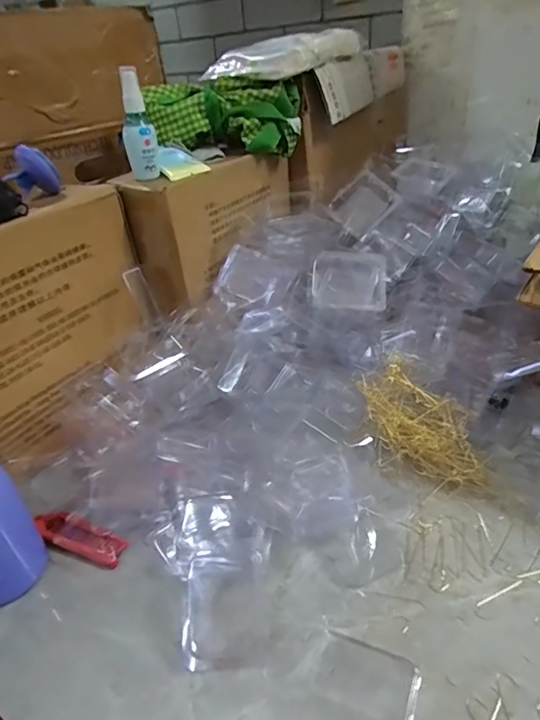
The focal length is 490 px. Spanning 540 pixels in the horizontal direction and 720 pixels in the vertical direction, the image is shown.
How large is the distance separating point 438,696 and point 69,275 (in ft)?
1.750

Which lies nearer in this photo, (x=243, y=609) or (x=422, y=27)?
(x=243, y=609)

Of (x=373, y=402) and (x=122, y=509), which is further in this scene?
(x=373, y=402)

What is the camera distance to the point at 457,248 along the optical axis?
67.9cm

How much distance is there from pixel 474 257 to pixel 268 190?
31.3 centimetres

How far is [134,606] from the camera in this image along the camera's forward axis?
430 millimetres

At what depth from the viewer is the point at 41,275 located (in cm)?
53.6

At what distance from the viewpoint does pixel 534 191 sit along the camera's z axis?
2.529ft

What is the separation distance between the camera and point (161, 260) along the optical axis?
64.1 cm

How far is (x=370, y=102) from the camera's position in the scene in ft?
2.741

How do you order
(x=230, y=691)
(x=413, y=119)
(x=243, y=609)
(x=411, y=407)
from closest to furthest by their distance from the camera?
(x=230, y=691)
(x=243, y=609)
(x=411, y=407)
(x=413, y=119)

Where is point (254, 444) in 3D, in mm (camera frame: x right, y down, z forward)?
(-17, 91, 534)

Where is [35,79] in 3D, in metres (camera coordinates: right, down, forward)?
(-0.362, -0.433, 0.761)

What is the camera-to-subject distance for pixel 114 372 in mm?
632

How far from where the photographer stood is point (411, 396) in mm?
531

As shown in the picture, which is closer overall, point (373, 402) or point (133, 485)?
point (133, 485)

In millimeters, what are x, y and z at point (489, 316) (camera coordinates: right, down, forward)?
(288, -57, 645)

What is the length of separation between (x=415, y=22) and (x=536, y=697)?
101.7 centimetres

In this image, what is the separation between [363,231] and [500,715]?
0.566 m

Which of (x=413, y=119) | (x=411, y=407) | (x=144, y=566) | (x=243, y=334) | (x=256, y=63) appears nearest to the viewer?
(x=144, y=566)

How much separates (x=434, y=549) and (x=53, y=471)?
0.425m

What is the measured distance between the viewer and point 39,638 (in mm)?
417

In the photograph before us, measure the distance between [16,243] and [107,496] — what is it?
0.274 m
